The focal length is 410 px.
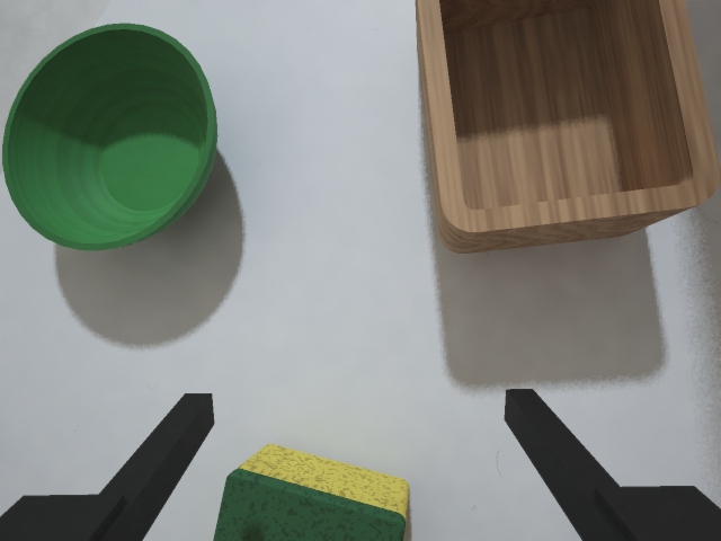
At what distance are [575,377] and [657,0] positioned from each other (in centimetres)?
13.7

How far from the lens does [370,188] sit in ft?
0.626

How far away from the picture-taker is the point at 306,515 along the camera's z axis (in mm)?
142

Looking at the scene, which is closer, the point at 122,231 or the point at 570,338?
the point at 570,338

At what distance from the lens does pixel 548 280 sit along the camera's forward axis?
0.571ft

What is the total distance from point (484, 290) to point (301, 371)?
0.292ft

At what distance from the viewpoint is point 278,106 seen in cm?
20.3

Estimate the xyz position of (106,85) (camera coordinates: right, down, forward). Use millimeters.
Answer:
(-125, -91, 202)

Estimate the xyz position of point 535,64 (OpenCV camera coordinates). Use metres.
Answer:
(0.078, -0.091, 0.182)

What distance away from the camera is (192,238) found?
0.664 feet

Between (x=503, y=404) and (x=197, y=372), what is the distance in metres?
0.138

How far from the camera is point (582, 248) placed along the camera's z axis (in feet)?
0.568

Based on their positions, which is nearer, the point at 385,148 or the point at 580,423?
the point at 580,423

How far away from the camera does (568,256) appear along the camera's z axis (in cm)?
17.4

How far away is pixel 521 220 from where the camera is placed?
0.134 metres

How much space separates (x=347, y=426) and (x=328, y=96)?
15.4 cm

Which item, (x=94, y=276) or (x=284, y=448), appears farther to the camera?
(x=94, y=276)
